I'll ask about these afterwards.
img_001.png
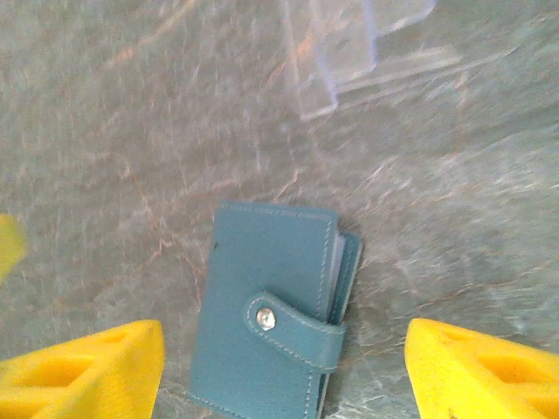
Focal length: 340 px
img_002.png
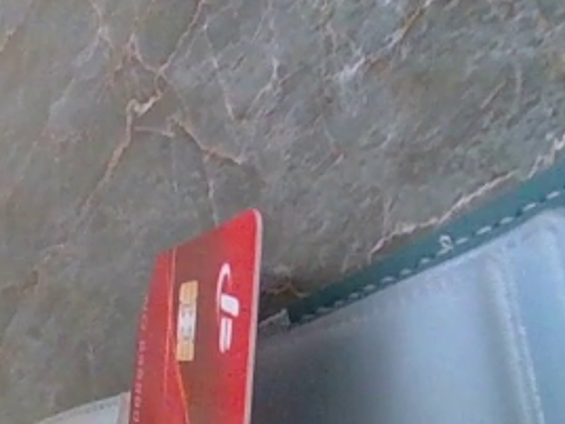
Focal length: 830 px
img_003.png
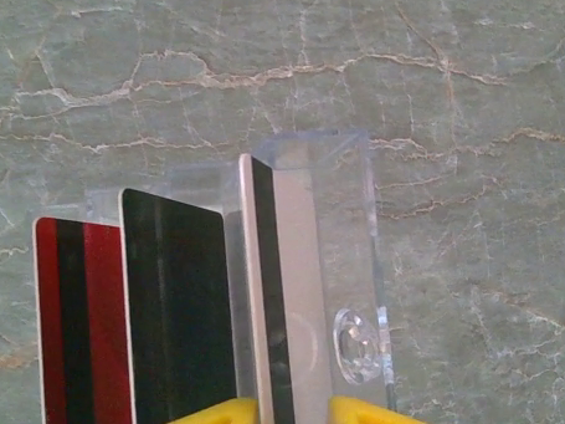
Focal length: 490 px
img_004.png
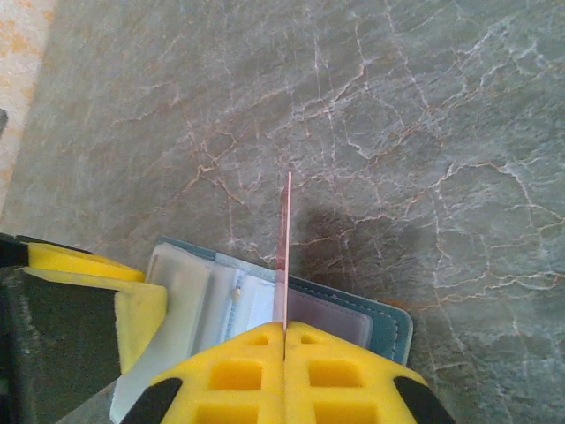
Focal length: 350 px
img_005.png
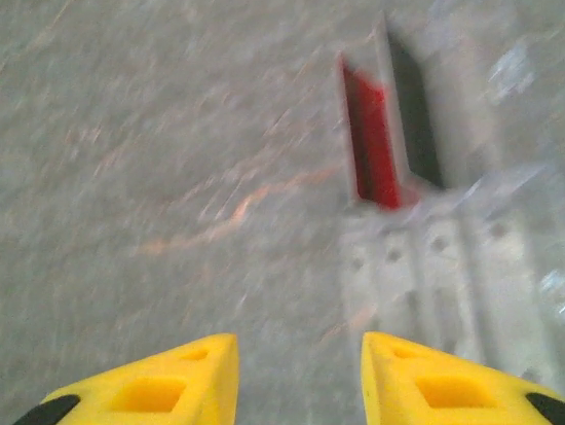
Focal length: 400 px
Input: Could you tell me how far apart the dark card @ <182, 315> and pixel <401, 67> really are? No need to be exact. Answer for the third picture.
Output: About 162 mm, straight-line.
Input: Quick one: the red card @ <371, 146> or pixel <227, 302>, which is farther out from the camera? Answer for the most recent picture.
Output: Pixel <227, 302> is further away.
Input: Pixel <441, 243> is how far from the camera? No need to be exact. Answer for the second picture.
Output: Roughly 93 mm from the viewpoint.
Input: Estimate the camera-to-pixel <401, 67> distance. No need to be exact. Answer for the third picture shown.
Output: It's roughly 224 mm from the lens.
